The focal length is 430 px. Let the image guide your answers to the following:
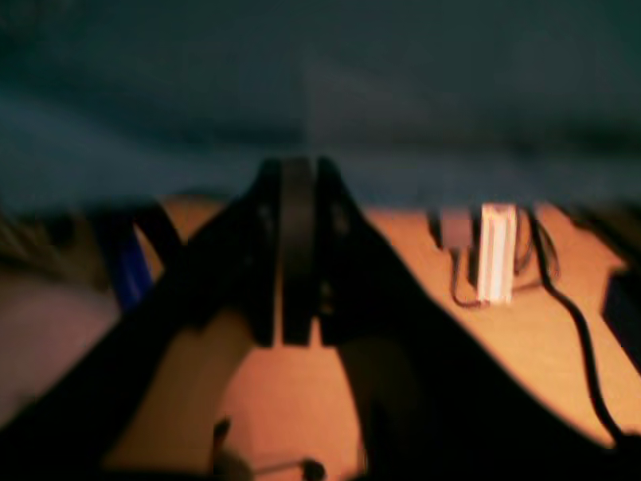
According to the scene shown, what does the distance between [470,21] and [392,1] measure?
2.2 centimetres

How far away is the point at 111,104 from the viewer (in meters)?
0.145

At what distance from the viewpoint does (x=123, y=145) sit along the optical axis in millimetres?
147

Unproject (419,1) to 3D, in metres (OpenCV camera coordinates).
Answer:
(0.027, -0.066, 0.118)

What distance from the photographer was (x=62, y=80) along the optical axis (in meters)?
0.144

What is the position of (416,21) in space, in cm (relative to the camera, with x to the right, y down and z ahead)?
(2.7, -6.1, 12.1)

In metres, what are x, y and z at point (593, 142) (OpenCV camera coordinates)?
(0.079, -0.029, 0.129)

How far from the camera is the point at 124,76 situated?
0.458 feet

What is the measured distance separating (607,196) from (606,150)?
1.5cm

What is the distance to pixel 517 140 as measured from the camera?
13.1 centimetres

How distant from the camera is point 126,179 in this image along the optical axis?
0.143m

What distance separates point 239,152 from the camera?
5.70 inches

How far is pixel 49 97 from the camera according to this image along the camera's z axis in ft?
0.482

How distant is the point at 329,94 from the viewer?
132 millimetres

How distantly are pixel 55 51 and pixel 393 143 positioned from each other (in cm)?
11.8

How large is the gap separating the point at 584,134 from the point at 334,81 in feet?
0.243

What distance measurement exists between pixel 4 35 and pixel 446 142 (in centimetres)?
15.2
